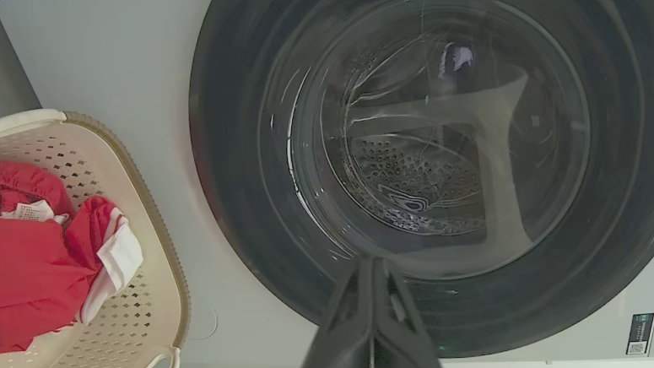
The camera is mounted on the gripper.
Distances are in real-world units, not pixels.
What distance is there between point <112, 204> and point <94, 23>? Approximately 15.3 cm.
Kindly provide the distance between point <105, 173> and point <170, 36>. 13.3 cm
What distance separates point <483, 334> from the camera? The depth is 38.4 cm.
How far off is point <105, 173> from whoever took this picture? It's roughly 38.7 cm from the lens.
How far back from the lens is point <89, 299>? Point <89, 299> sits about 39.3 cm away.
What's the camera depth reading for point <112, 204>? About 39.5 cm from the camera.
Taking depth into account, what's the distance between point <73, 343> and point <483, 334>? Looks like 41.8 cm.
